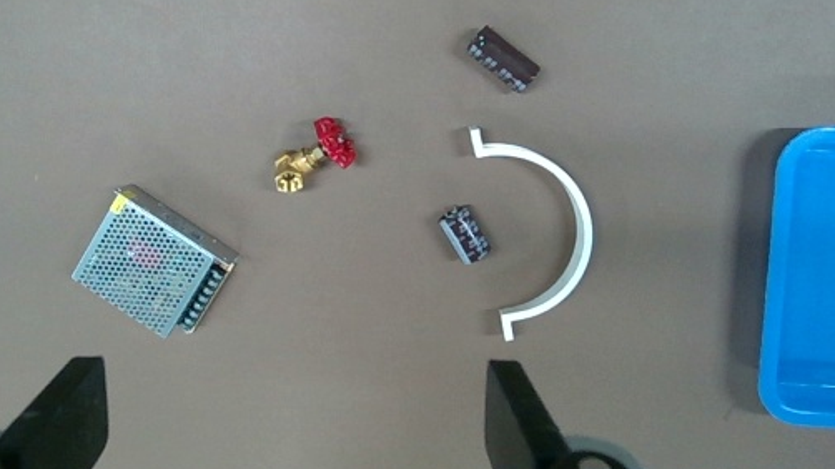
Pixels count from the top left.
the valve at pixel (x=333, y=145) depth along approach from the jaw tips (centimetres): 40.3
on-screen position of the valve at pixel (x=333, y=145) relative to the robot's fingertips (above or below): above
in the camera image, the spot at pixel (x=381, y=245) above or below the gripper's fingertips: above
